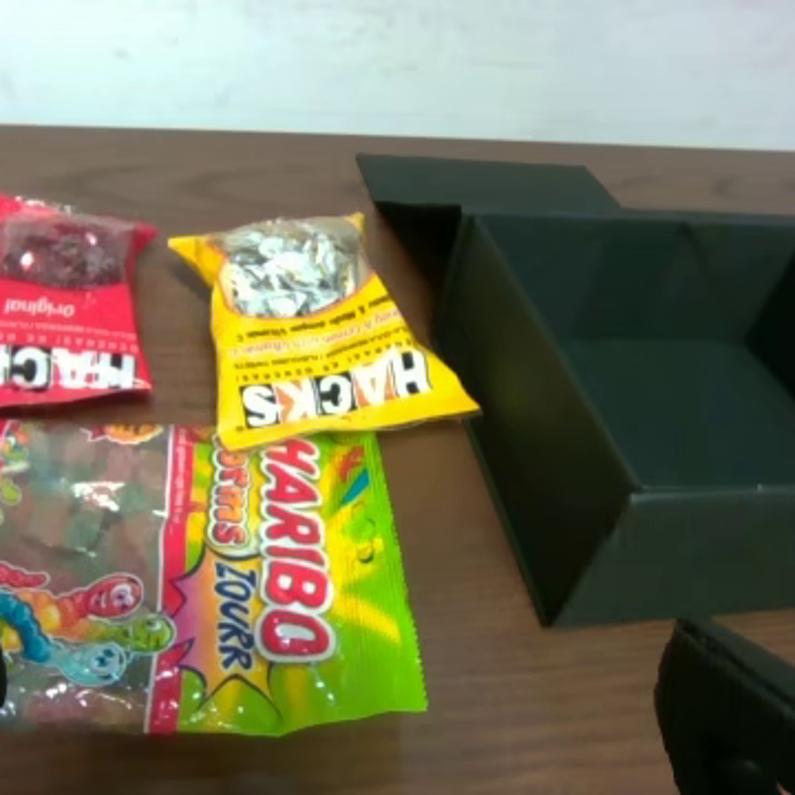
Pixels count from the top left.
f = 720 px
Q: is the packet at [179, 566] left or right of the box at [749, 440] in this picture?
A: left
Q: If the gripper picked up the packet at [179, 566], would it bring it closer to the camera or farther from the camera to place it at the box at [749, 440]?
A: farther
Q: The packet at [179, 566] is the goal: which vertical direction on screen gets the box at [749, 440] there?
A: down
